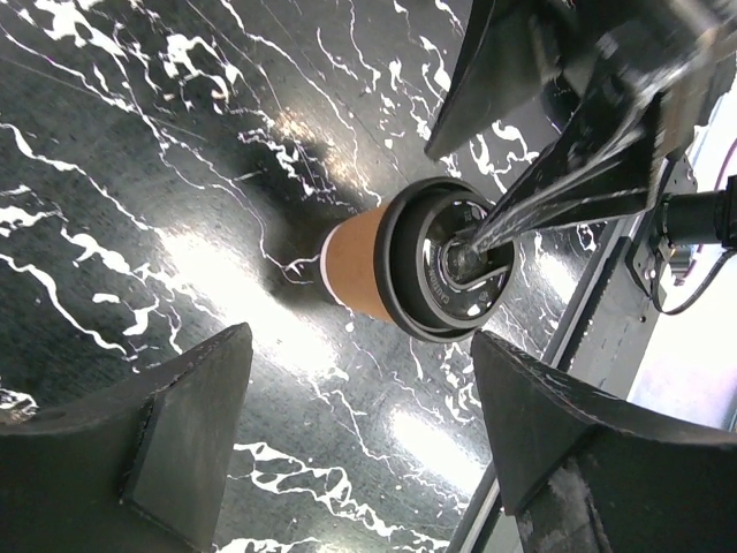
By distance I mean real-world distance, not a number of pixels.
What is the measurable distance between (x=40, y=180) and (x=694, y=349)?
754mm

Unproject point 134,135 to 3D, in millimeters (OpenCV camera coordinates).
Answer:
(-126, -77, 237)

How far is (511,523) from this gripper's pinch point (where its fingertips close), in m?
0.068

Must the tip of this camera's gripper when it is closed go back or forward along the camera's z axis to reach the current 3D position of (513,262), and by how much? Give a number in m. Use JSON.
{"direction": "forward", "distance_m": 0.093}

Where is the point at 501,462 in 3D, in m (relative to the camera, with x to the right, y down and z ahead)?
(0.035, 0.049, 0.119)

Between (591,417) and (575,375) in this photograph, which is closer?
(591,417)

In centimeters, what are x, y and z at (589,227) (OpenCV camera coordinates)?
(23.5, -5.7, 47.9)

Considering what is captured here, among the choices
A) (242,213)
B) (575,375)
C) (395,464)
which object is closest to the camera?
(242,213)

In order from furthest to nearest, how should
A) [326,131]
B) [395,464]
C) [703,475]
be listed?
[395,464]
[326,131]
[703,475]

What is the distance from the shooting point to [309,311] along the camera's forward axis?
11.68 inches

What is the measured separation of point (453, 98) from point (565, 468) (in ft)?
0.591

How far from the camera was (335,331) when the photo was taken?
0.308 meters

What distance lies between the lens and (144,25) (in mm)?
239

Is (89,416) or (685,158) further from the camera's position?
(685,158)

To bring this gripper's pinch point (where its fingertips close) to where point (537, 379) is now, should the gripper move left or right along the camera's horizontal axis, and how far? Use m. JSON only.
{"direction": "right", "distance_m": 0.038}

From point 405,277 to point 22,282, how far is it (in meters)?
0.183

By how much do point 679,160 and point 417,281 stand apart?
0.547 metres

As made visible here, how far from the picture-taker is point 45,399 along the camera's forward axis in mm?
218

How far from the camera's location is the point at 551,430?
8.7 cm

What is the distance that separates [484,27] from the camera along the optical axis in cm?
18.6

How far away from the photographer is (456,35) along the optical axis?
0.366 m

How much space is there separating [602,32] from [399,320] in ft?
0.467

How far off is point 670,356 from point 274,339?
54.9cm

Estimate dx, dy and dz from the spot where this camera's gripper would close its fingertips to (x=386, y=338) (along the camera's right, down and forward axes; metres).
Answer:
(0.014, 0.023, 0.183)

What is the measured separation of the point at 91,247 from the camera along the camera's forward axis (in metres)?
0.227

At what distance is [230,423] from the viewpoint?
0.126m

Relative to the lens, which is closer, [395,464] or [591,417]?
[591,417]
